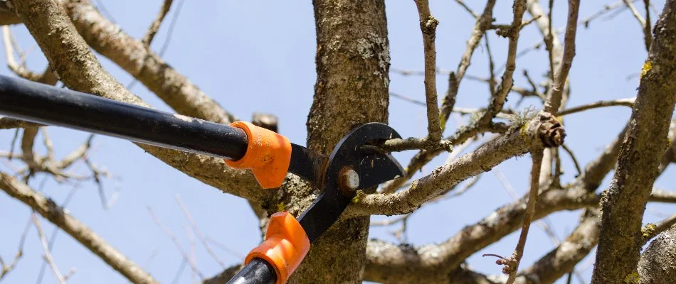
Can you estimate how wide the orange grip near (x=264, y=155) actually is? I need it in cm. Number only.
5.0
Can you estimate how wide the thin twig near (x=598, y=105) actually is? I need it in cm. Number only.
0.7
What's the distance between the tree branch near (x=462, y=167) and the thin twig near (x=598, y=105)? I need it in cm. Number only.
42.5
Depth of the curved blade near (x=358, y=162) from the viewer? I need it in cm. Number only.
85.5
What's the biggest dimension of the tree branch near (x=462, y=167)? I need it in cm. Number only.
17.5
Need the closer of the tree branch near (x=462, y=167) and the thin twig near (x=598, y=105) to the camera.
tree branch
